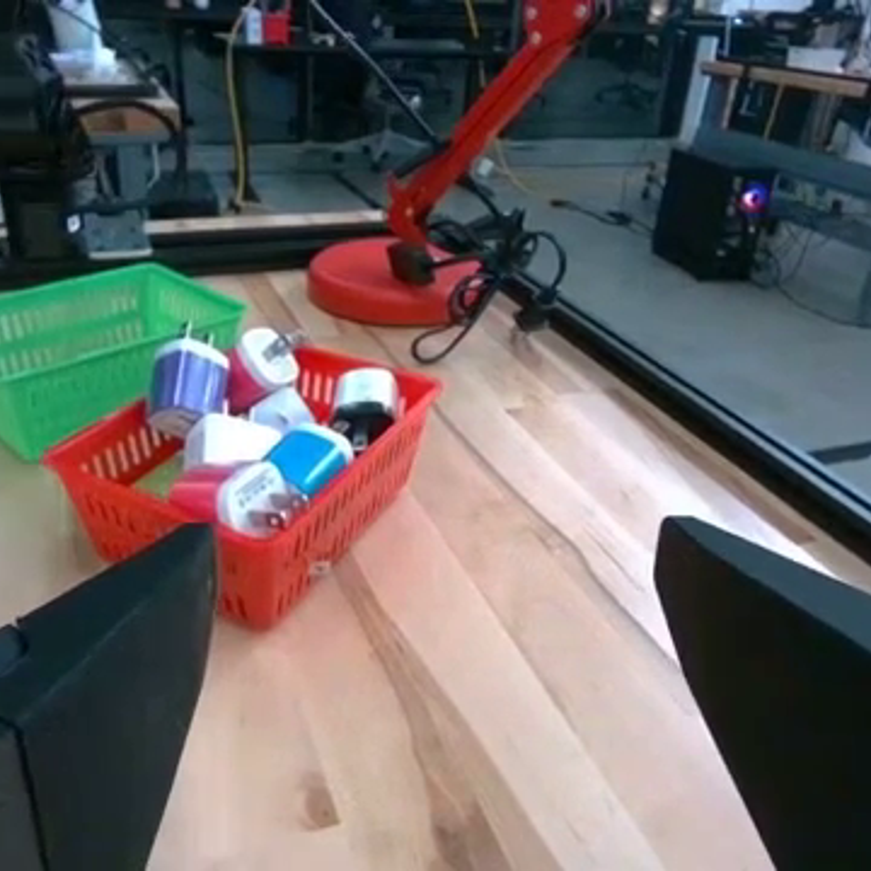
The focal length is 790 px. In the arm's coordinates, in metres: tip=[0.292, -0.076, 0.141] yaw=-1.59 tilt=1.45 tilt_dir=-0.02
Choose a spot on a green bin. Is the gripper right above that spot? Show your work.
Green bin: at (13, 335)
Going straight down, the gripper lands: below the picture
Offset right in the picture: about -0.235 m
Offset up in the picture: about 0.355 m
Picture right, in the arm's axes = (cos(yaw), sin(yaw)) = (cos(-1.59), sin(-1.59)) = (-0.019, -1.000)
Picture up, in the arm's axes = (-sin(yaw), cos(yaw)) = (1.000, -0.019)
Move = offset right * picture right + offset up * picture up = -0.235 * (-0.019, -1.000) + 0.355 * (1.000, -0.019) = (0.359, 0.228) m
Goal = tip + move = (0.292, -0.076) + (0.359, 0.228) = (0.651, 0.152) m
Length of the move = sqrt(0.359^2 + 0.228^2) = 0.425 m
Lined up (within 0.02 m)? 0.425 >= 0.02, so no
